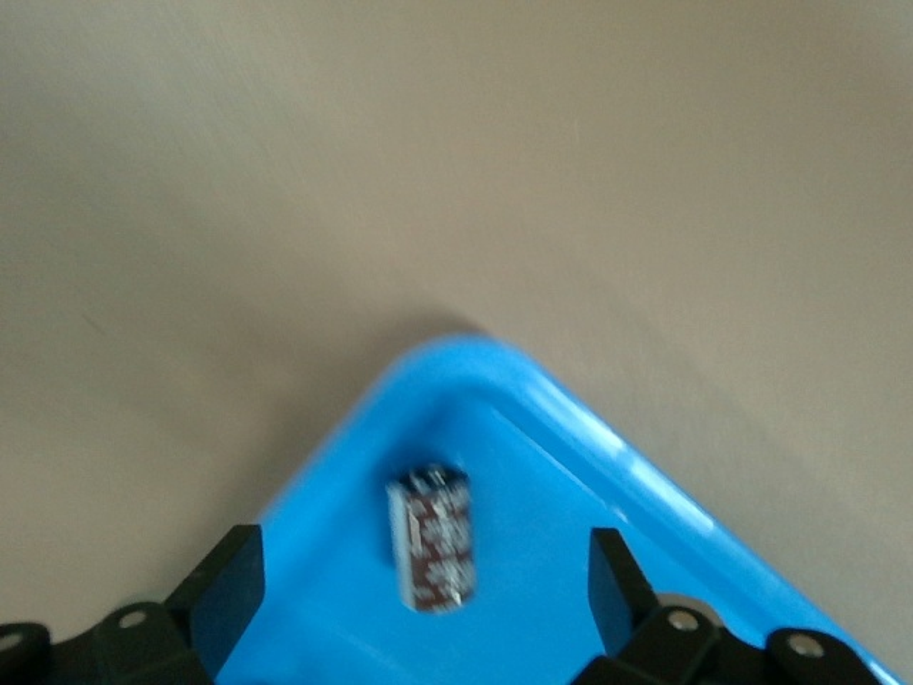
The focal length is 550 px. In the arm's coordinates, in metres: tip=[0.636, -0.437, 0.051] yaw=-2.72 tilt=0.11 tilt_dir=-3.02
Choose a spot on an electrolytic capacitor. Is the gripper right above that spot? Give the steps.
Electrolytic capacitor: pixel (432, 538)
Where the gripper would land: (422, 521)
Gap right in the image ≈ 0.004 m
Gap up in the image ≈ -0.006 m
Image right, in the arm's axes = (cos(yaw), sin(yaw)) = (cos(-2.72), sin(-2.72)) = (-0.912, -0.409)
Image up, in the arm's axes = (-sin(yaw), cos(yaw)) = (0.409, -0.912)
Move = gap right × image right + gap up × image up = 0.004 × (-0.912, -0.409) + (-0.006) × (0.409, -0.912) = (-0.006, 0.004) m
Goal = tip + move = (0.636, -0.437) + (-0.006, 0.004) = (0.630, -0.433) m
Length of the move = √((-0.006)² + 0.004²) = 0.007 m
Lined up (within 0.02 m)? 0.007 < 0.02, so yes
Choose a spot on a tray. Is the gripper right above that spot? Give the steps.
Tray: pixel (572, 427)
Where the gripper would land: (422, 521)
Gap right in the image ≈ 0.051 m
Gap up in the image ≈ 0.032 m
Image right, in the arm's axes = (cos(yaw), sin(yaw)) = (cos(-2.72), sin(-2.72)) = (-0.912, -0.409)
Image up, in the arm's axes = (-sin(yaw), cos(yaw)) = (0.409, -0.912)
Move = gap right × image right + gap up × image up = 0.051 × (-0.912, -0.409) + 0.032 × (0.409, -0.912) = (-0.033, -0.050) m
Goal = tip + move = (0.636, -0.437) + (-0.033, -0.050) = (0.603, -0.487) m
Length of the move = √((-0.033)² + (-0.050)²) = 0.060 m
Lined up (within 0.02 m)? 0.060 ≥ 0.02, so no
